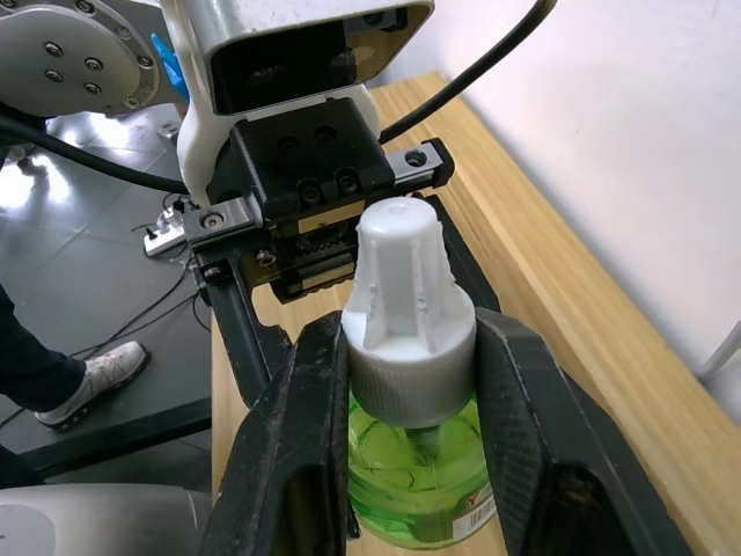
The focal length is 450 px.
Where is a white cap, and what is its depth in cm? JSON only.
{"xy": [408, 317], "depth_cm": 8.0}
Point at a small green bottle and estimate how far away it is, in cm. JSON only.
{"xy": [418, 485], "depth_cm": 9.6}
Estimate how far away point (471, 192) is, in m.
0.441
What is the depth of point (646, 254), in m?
0.325
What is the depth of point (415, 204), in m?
0.084
